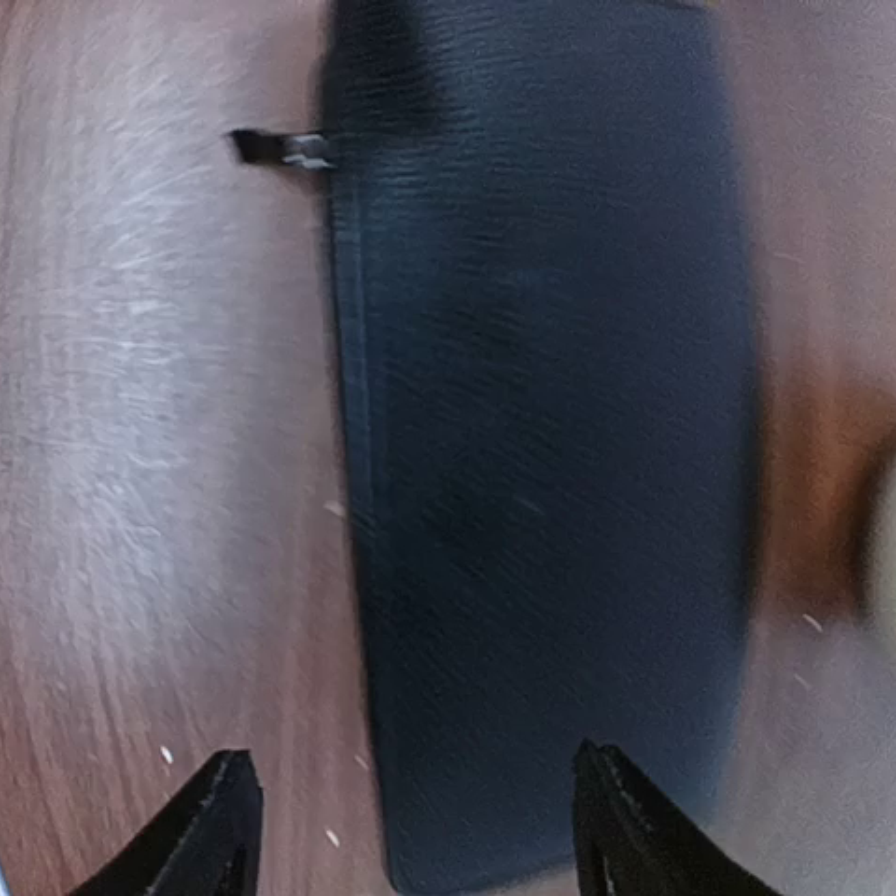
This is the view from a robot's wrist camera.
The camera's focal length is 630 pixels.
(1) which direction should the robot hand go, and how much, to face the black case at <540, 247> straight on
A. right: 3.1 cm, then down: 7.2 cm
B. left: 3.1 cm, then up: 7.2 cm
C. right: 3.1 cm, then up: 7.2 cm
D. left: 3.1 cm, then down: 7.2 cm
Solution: C
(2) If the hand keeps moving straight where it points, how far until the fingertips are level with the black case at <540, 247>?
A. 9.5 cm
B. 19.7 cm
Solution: A
